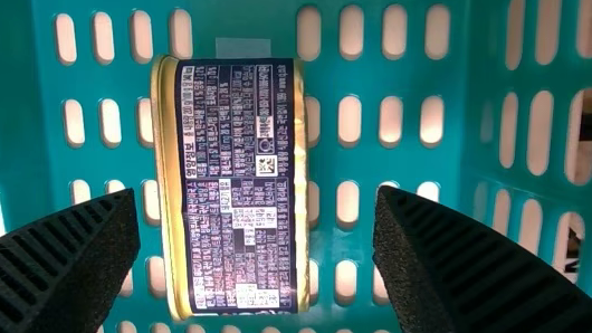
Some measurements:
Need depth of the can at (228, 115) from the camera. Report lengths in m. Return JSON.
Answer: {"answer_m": 0.143}
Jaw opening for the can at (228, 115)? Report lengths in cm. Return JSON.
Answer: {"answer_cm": 4.9}
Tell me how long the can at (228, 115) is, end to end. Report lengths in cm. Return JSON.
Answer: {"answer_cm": 8.8}
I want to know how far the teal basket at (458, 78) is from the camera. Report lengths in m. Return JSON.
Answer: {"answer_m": 0.186}
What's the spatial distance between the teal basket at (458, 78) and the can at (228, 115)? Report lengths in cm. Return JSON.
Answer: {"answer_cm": 10.6}
